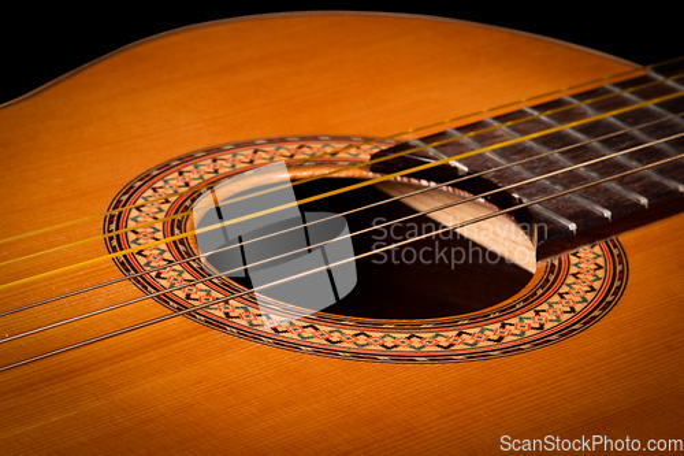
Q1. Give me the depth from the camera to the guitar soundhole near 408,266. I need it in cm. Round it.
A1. 33 cm

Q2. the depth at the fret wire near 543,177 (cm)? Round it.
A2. 30 cm

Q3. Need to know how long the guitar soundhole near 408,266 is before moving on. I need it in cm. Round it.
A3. 9 cm

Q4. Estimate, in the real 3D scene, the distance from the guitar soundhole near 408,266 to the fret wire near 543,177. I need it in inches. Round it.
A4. 2 in

